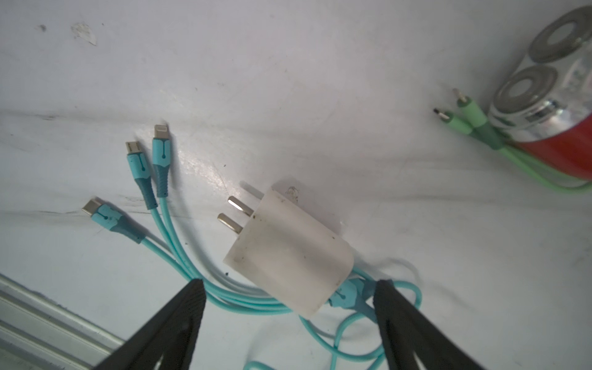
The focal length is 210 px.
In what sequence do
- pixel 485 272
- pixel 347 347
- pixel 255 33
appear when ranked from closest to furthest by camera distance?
pixel 255 33 < pixel 485 272 < pixel 347 347

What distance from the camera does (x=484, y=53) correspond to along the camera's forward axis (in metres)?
0.107

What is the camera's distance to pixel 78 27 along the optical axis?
108mm

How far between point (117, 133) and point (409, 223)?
7.39 inches

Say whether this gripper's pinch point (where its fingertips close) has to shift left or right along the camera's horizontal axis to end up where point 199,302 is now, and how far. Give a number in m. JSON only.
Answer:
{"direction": "left", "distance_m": 0.041}

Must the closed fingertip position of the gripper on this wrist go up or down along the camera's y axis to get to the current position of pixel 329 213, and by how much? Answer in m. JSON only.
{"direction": "up", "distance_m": 0.029}

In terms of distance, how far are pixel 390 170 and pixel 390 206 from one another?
2.3 cm

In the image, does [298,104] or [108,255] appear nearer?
[298,104]

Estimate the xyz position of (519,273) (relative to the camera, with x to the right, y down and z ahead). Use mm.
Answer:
(159, 62, 143)

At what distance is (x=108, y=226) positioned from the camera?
131mm

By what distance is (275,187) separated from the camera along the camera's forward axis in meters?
0.129

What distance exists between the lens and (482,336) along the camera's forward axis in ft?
0.520

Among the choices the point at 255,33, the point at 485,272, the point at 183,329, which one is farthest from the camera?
the point at 485,272

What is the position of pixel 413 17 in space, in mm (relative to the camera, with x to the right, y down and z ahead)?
(62, -74, 103)

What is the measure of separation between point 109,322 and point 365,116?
0.236 m

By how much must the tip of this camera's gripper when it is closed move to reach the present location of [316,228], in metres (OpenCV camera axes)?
(0.014, -0.025, 0.017)

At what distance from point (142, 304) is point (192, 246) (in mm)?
66

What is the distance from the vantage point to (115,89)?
116mm

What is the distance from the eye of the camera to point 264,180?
12.8 centimetres

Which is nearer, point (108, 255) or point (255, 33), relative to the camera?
point (255, 33)

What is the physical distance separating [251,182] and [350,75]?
0.080m

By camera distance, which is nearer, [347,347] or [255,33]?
[255,33]

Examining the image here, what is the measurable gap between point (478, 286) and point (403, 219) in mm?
78

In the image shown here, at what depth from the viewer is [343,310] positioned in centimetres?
15.4

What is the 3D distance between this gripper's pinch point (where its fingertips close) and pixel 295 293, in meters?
0.022

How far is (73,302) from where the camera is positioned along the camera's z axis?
0.520ft

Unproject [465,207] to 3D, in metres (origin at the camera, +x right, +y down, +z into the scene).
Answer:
(0.111, 0.017, 0.130)
